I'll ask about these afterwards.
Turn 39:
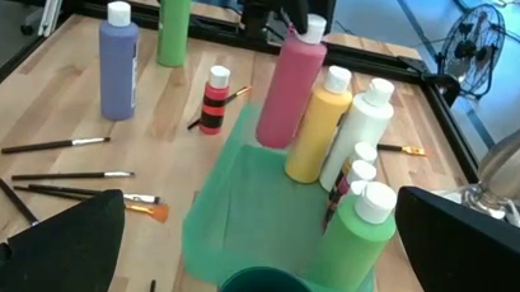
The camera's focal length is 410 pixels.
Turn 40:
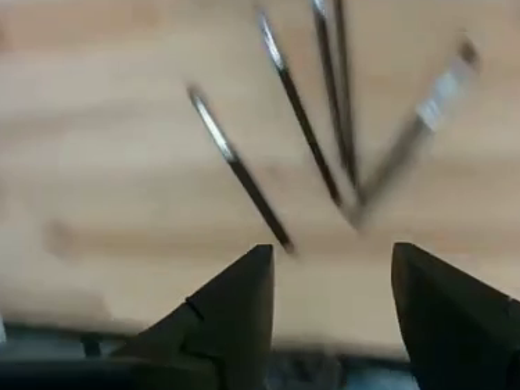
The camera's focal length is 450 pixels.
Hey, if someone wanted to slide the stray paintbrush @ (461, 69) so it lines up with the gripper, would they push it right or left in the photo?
Left.

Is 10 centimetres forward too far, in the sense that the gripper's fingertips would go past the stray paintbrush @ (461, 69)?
No.

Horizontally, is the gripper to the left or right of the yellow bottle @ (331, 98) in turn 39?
Left.

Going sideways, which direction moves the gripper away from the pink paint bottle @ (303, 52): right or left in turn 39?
Left.

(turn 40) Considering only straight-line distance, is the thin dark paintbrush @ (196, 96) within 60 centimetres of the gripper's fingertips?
Yes.

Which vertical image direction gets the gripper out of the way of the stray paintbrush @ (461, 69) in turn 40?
Down.

